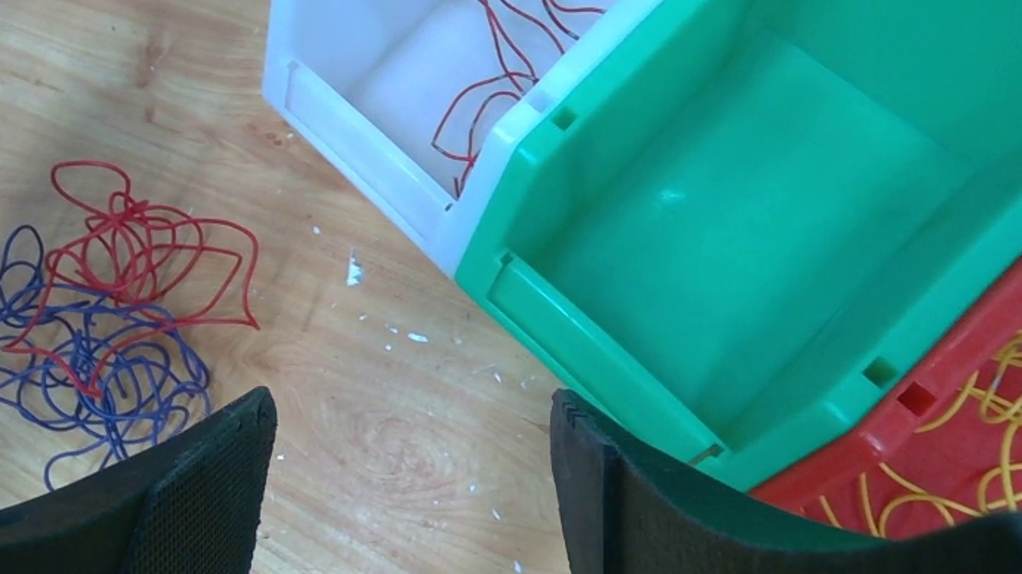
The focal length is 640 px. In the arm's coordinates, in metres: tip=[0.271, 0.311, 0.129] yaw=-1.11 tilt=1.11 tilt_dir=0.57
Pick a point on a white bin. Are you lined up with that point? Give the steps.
White bin: pixel (377, 42)
Where the gripper would land if lowered straight down: (482, 435)
Offset right in the image ≈ -0.044 m
Offset up in the image ≈ 0.175 m
Image right, in the arm's axes = (cos(yaw), sin(yaw)) = (cos(-1.11), sin(-1.11)) = (0.445, -0.896)
Image up, in the arm's axes = (-sin(yaw), cos(yaw)) = (0.896, 0.445)
Move = offset right × image right + offset up × image up = -0.044 × (0.445, -0.896) + 0.175 × (0.896, 0.445) = (0.137, 0.117) m
New position = tip + move = (0.271, 0.311) + (0.137, 0.117) = (0.408, 0.428) m
Distance to move = √(0.137² + 0.117²) = 0.180 m
Lined up (within 0.02 m)? 0.180 ≥ 0.02, so no
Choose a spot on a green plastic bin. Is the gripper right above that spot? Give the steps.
Green plastic bin: pixel (787, 182)
Where the gripper would land if lowered straight down: (482, 435)
Offset right in the image ≈ 0.124 m
Offset up in the image ≈ 0.098 m
Image right, in the arm's axes = (cos(yaw), sin(yaw)) = (cos(-1.11), sin(-1.11)) = (0.445, -0.896)
Image up, in the arm's axes = (-sin(yaw), cos(yaw)) = (0.896, 0.445)
Move = offset right × image right + offset up × image up = 0.124 × (0.445, -0.896) + 0.098 × (0.896, 0.445) = (0.143, -0.067) m
New position = tip + move = (0.271, 0.311) + (0.143, -0.067) = (0.414, 0.244) m
Distance to move = √(0.143² + (-0.067)²) = 0.158 m
Lined up (within 0.02 m)? 0.158 ≥ 0.02, so no
